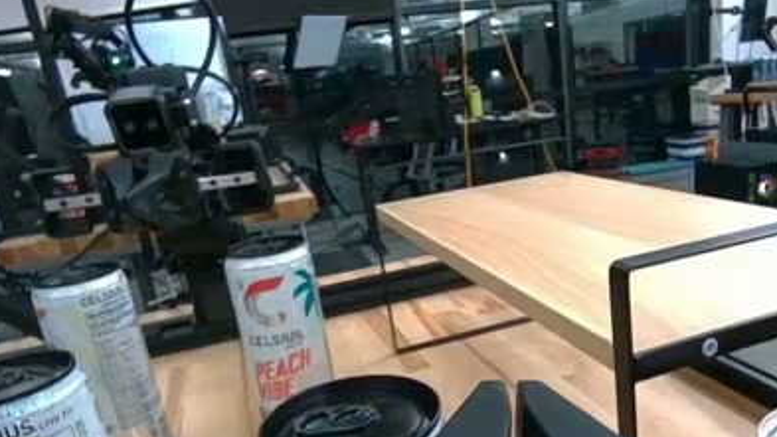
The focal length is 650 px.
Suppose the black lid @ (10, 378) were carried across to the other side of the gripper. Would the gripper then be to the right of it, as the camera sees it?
no
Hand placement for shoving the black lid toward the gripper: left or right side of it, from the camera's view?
left
